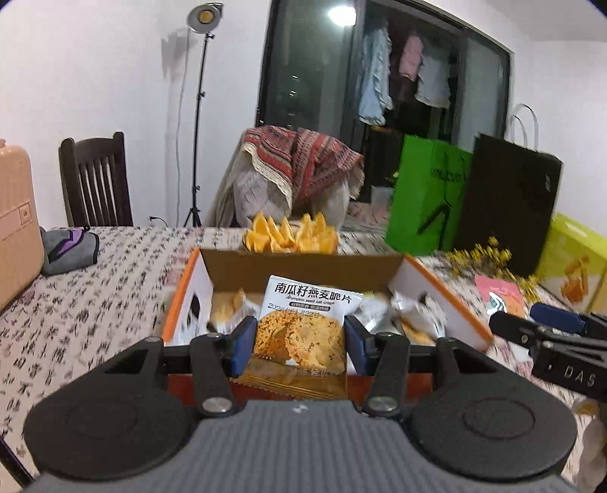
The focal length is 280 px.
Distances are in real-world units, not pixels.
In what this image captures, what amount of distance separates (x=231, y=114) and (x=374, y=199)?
2.36m

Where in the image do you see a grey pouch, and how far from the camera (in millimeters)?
(70, 247), 434 millimeters

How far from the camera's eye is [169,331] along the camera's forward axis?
8.73 inches

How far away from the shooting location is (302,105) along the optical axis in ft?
6.16

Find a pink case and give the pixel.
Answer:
(15, 224)

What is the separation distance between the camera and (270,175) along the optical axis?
43.40 inches

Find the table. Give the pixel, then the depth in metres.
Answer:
(95, 303), 0.333 metres

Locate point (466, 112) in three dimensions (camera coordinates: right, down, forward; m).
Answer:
(1.503, -1.278, 2.031)

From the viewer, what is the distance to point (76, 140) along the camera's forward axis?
62.5 centimetres

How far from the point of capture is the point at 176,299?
0.873 ft

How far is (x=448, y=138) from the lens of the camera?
264.6cm

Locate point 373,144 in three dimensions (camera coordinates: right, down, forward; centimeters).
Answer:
(78.6, -117.8, 286.7)

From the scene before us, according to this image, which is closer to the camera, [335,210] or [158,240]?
[158,240]

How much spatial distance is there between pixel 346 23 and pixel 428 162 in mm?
1886

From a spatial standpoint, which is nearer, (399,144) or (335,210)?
(335,210)

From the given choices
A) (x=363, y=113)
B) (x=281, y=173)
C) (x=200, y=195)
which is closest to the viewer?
(x=281, y=173)

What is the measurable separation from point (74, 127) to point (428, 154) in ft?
3.25

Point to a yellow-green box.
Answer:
(577, 262)

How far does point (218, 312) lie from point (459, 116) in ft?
8.61

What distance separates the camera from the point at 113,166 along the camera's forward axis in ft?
2.92

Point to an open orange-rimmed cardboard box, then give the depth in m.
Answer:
[300, 262], 0.417 m

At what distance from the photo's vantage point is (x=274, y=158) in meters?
1.13
